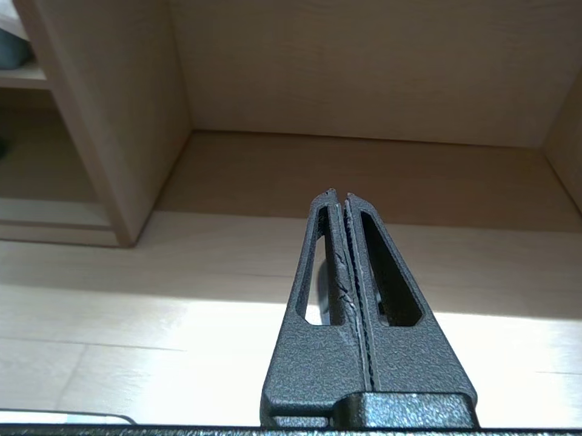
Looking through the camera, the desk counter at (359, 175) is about 1150 mm away.
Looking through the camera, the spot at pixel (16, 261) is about 946 mm away.
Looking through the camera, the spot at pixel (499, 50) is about 1043 mm away.
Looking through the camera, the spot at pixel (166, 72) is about 1079 mm away.
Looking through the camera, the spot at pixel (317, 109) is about 1232 mm away.
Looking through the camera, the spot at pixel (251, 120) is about 1288 mm away.
